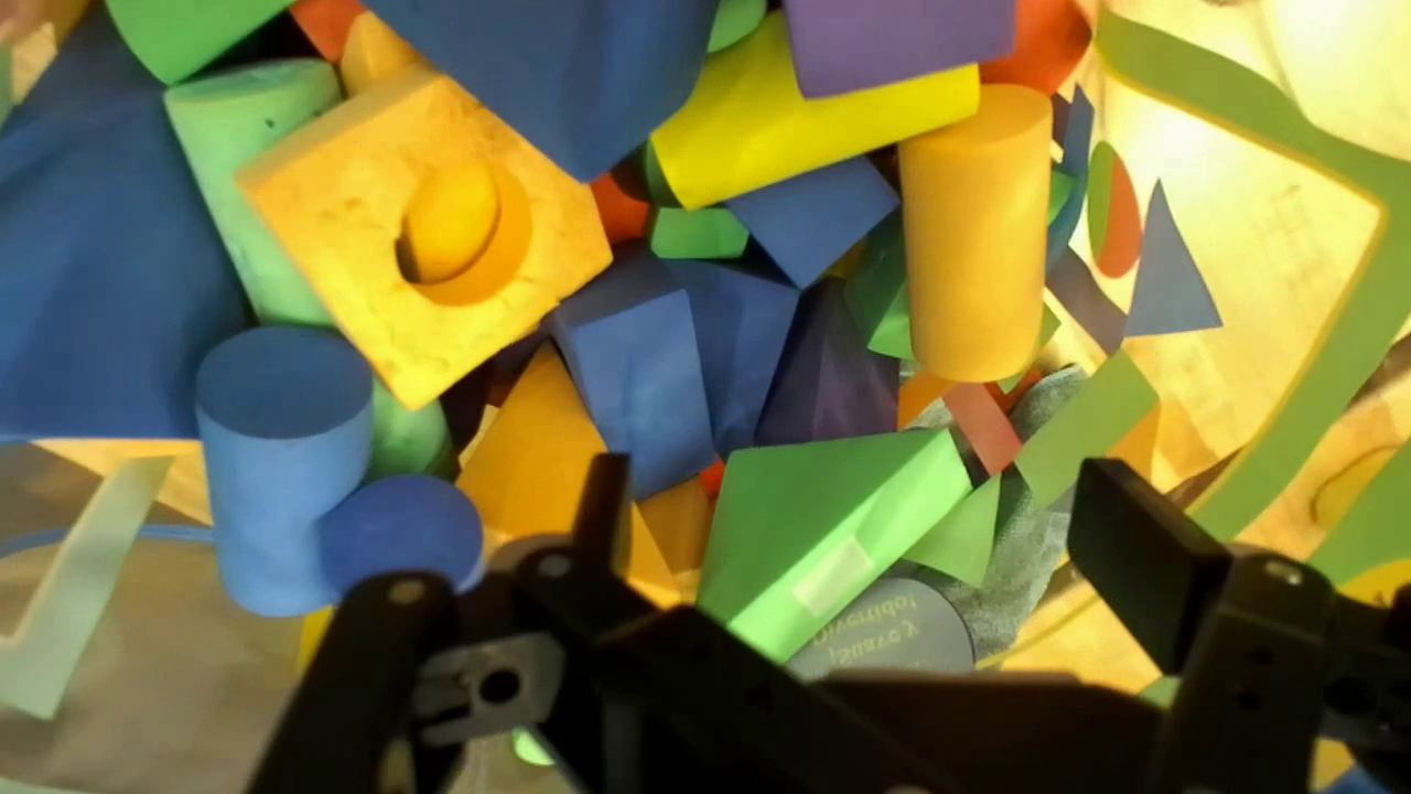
(1) If the image were wrongly displayed as its mirror image, which way would one look from the orange block seen at (624,211) to find the cylinder seen at (972,163), left or right?
a. right
b. left
Solution: b.
(2) In a horizontally flipped, selfie-style version of this photo, is the rounded blue block seen at (404,527) on the right or left?
a. left
b. right
Solution: b.
(3) Printed on a clear overhead transparency and flipped over, which side of the orange block seen at (624,211) would the cylinder seen at (972,163) show up on, right or left?
a. left
b. right
Solution: a.
